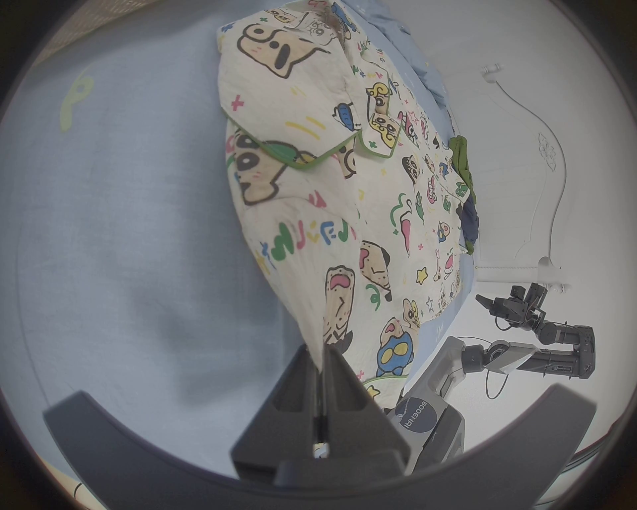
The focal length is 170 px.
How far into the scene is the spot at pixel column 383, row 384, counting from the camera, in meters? The depth is 0.131 meters.
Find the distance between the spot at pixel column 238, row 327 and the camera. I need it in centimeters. 7.1 centimeters.
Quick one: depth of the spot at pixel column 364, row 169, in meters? Roughly 0.124 meters.
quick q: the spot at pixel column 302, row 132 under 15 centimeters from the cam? Yep.
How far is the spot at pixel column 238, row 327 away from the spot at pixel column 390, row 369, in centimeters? It's about 14.0 centimeters.
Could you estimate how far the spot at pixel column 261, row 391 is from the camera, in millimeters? The camera is 74 millimeters from the spot at pixel column 261, row 391.
